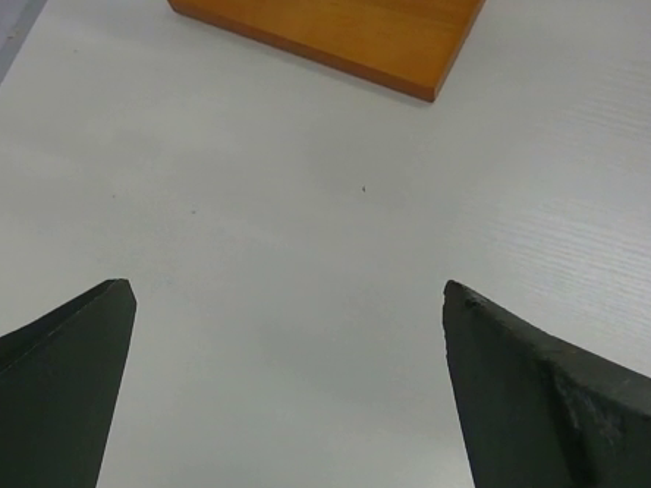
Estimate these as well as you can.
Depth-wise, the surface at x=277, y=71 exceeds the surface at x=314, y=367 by 5 cm.
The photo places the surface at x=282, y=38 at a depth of 38 cm.
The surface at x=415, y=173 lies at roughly 36 cm from the camera.
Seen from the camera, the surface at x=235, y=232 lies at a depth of 37 cm.
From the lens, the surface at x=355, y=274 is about 35 cm away.
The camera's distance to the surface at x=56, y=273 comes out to 38 cm.
